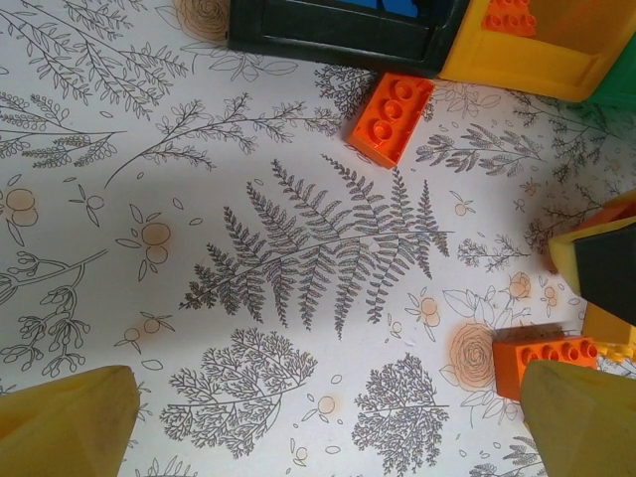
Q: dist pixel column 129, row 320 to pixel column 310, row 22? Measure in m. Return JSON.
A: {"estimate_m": 0.166}
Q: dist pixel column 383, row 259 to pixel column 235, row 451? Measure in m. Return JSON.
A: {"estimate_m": 0.125}
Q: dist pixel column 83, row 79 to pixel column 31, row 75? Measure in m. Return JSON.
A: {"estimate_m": 0.021}
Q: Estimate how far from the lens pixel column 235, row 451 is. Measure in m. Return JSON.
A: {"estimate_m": 0.183}
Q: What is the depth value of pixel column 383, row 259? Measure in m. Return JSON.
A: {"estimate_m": 0.224}
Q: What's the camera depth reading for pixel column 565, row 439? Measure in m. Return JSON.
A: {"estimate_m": 0.078}
